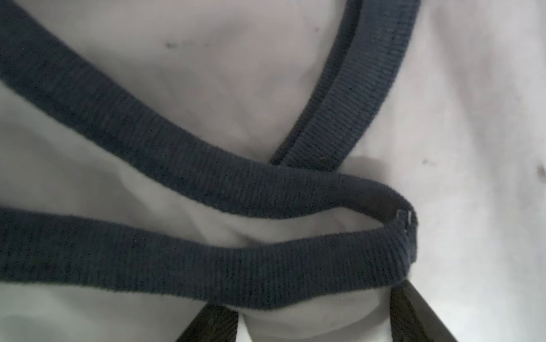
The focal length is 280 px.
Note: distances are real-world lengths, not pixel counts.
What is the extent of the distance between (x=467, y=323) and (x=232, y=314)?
3.27 inches

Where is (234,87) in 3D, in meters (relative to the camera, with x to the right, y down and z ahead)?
(-0.011, -0.025, 0.089)

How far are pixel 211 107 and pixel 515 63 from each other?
98 millimetres

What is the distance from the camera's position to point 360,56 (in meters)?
0.08

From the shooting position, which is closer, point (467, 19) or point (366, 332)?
point (467, 19)

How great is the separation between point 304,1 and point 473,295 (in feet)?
0.36

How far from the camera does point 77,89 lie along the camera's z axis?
88mm

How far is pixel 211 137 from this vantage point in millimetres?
94

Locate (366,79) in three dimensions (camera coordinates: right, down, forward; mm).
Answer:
(28, -25, 79)

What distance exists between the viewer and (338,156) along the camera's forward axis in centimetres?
8.9

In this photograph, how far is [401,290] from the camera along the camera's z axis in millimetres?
85

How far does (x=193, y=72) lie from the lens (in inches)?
3.46

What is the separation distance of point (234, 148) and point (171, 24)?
0.04 meters

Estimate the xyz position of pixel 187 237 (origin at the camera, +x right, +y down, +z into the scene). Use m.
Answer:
(-0.027, 0.020, 0.100)

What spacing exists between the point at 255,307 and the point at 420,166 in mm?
67

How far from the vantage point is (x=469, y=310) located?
3.86 inches

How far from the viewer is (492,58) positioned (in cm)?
7.8

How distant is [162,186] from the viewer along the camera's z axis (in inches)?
3.76
